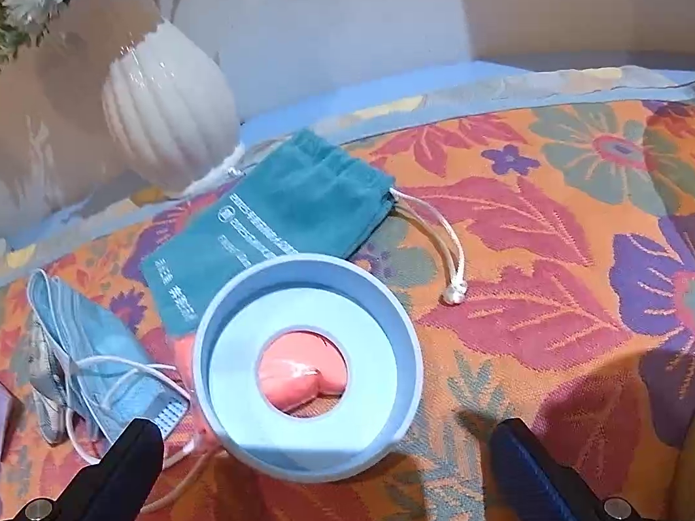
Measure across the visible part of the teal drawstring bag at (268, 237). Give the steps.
Actual size ≈ 12.0 cm
Opposite edges: (163, 324), (362, 161)
Size in the image = √((362 - 163)² + (324 - 161)²) = 257 px
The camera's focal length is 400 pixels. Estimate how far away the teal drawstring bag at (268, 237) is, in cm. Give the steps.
Depth = focal length · actual size / size in the image = 400 · 12.0 / 257 = 18.7 cm
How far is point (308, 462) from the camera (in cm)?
11.2
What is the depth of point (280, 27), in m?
0.276
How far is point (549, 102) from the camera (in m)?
0.209
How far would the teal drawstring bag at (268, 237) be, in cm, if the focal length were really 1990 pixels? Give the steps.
Depth = focal length · actual size / size in the image = 1990 · 12.0 / 257 = 92.9 cm
